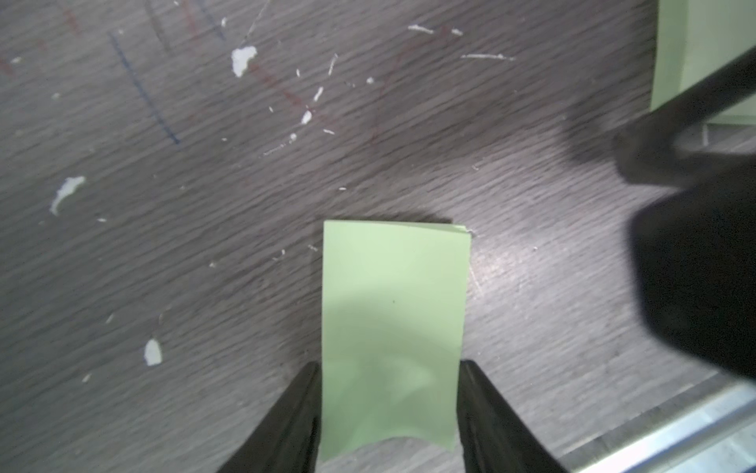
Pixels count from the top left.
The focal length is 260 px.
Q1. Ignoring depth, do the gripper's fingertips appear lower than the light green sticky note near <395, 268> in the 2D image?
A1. yes

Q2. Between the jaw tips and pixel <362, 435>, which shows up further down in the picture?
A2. pixel <362, 435>

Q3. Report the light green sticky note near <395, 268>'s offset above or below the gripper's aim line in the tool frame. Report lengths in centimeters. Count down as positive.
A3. -3.8

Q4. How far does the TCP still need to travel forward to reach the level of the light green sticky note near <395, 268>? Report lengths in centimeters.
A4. 0.9

